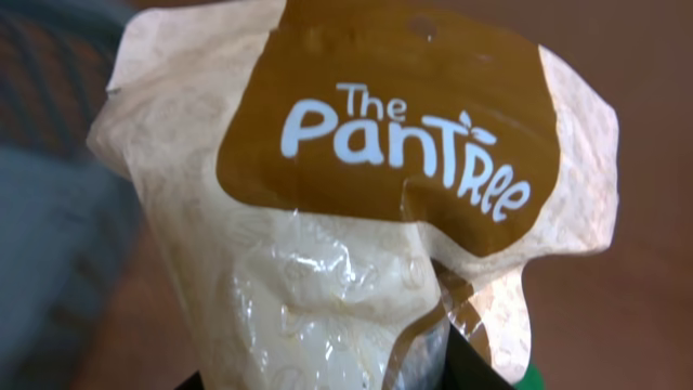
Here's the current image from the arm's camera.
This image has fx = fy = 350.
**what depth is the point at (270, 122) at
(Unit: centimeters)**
Around 6.8 cm.

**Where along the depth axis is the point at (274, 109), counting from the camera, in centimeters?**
The point at (274, 109) sits about 6.9 cm away.

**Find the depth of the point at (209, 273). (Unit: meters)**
0.063 m, roughly.

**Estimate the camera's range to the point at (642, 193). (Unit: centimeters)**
It's 62.7 cm away.

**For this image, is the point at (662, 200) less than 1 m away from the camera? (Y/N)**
Y

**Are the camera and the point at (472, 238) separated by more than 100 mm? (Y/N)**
N

